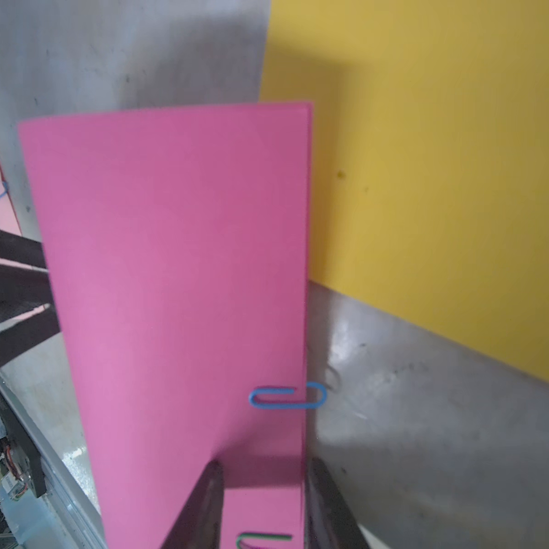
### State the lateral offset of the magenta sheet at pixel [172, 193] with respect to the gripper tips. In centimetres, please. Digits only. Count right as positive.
-2.2

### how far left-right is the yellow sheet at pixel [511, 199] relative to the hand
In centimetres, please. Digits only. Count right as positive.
4.0

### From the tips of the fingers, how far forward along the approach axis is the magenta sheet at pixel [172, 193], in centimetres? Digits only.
0.8

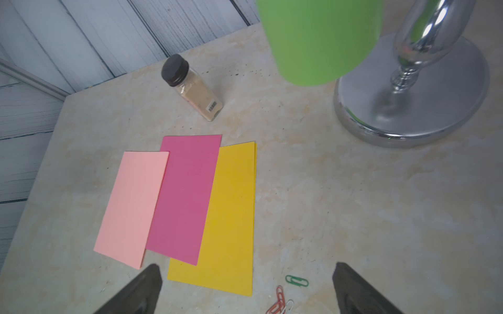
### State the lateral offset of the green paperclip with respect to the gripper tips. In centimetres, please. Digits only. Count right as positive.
6.2

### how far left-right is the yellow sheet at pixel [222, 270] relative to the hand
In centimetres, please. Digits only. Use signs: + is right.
-3.9

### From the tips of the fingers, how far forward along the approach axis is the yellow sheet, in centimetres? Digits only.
10.4

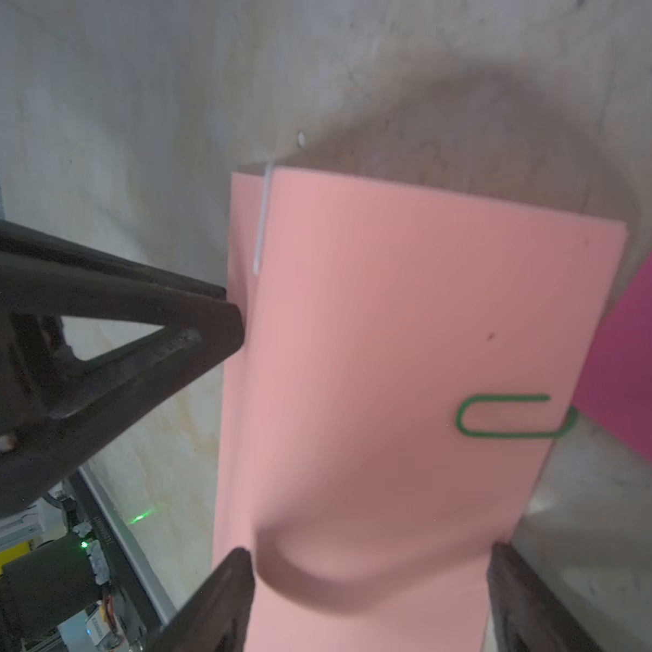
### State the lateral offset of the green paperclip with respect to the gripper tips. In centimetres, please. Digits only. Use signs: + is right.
2.3

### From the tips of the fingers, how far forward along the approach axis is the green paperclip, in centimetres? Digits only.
0.8

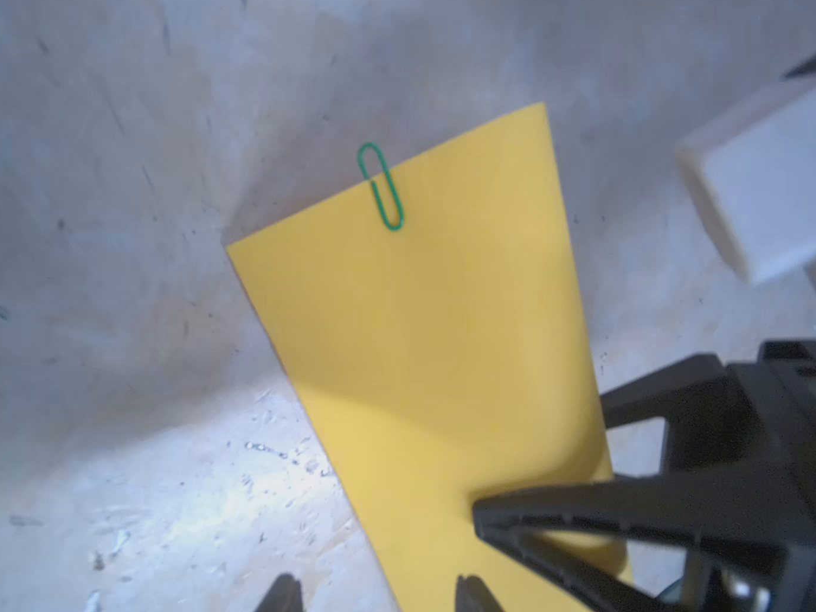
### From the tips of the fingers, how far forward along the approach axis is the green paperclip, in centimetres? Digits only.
8.7

